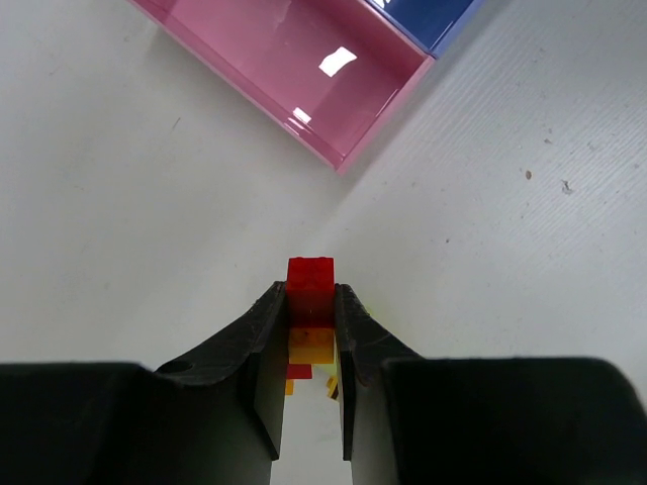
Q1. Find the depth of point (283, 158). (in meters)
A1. 0.287 meters

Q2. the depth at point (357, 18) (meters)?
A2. 0.220 meters

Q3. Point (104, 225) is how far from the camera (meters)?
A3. 0.316 meters

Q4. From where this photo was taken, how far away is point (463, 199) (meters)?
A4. 0.281 meters

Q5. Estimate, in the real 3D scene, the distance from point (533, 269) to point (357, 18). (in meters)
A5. 0.209 meters

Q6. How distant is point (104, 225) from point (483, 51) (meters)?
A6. 0.308 meters

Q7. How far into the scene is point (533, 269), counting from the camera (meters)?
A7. 0.289 meters

